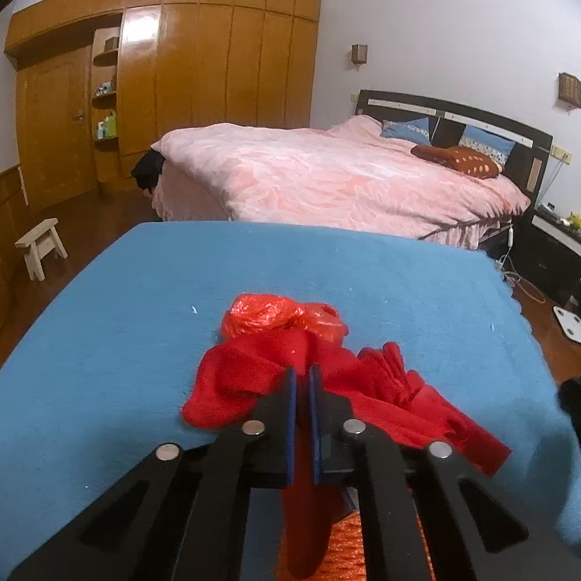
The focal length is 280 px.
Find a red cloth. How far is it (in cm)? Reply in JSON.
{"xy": [242, 369], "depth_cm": 14.3}
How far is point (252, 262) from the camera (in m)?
0.317
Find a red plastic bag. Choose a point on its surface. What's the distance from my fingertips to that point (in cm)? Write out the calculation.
Where the fingertips would meet: pixel (300, 373), depth ≈ 13.1 cm
Red plastic bag: pixel (255, 312), depth ≈ 18.9 cm
Ahead = object depth - fingertip depth = 18.9 - 13.1 = 5.8 cm
Right of the fingertips ≈ -3.1 cm
Down from the fingertips ≈ -2.7 cm
Total distance = √(ahead² + right² + down²) = √(5.8² + (-3.1)² + (-2.7)²) = 7.1 cm
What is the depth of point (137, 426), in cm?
14.9
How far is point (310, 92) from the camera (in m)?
2.766
